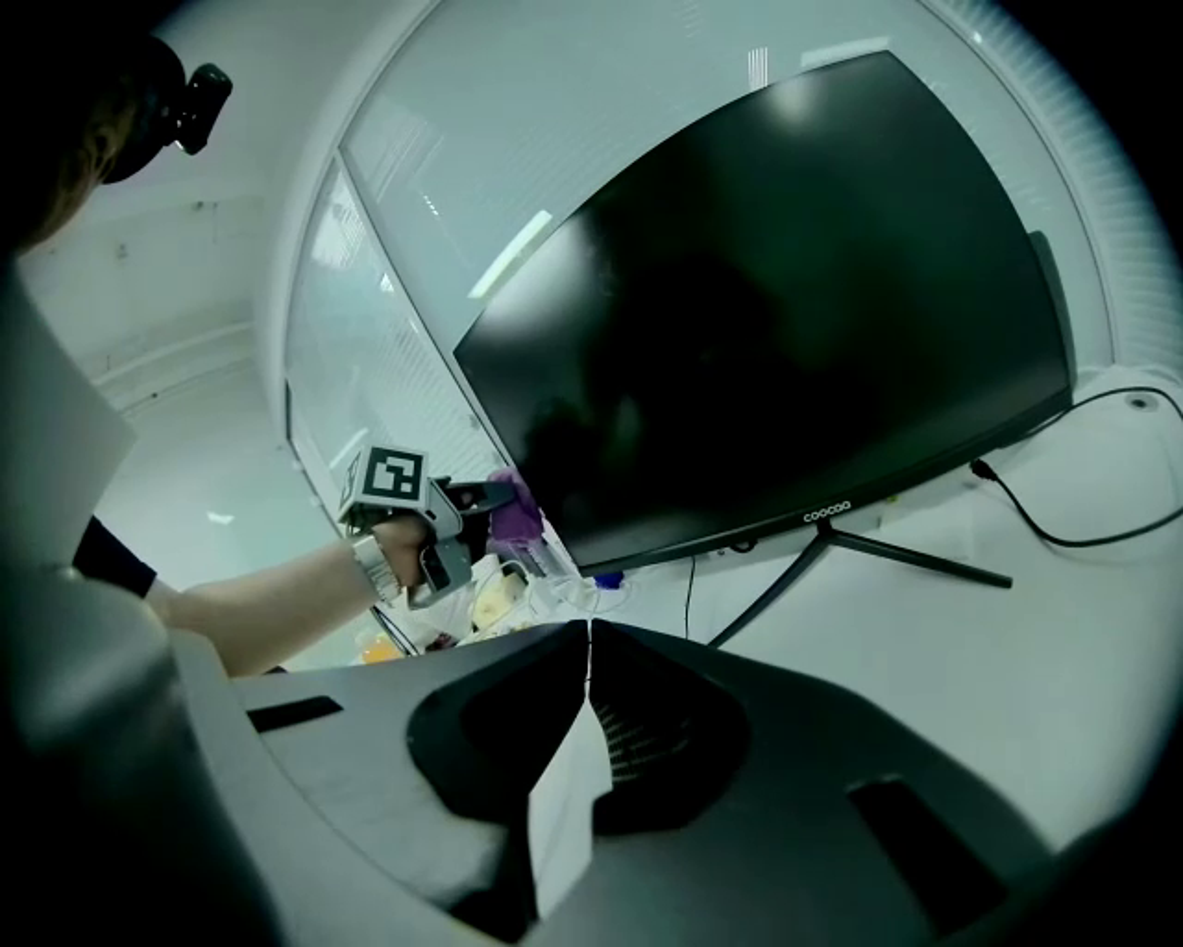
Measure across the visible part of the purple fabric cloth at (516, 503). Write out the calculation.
Actual span ≈ 9.0 cm
Edges: (516, 472), (516, 541)
Span in the image = 541 − 472 = 69 px
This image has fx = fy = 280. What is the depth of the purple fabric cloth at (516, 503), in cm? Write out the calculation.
Depth = focal length × actual span ÷ span in the image = 280 × 9.0 ÷ 69 = 36.5 cm
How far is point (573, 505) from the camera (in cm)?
33.8
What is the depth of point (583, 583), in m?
0.54
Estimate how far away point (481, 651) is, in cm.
6.7
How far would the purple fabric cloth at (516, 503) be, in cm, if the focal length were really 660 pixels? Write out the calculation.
Depth = focal length × actual span ÷ span in the image = 660 × 9.0 ÷ 69 = 86.1 cm
